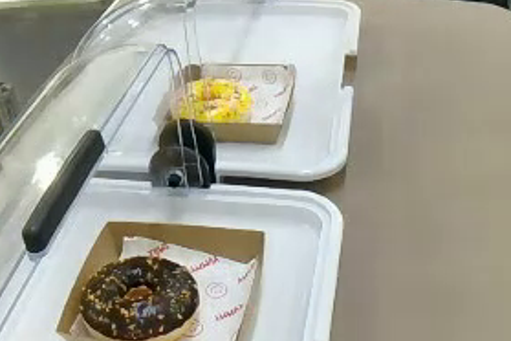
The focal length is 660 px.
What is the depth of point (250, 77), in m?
0.778
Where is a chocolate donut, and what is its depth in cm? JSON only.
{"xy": [138, 299], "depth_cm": 51.1}
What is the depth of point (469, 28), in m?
0.920
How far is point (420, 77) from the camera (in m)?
0.810
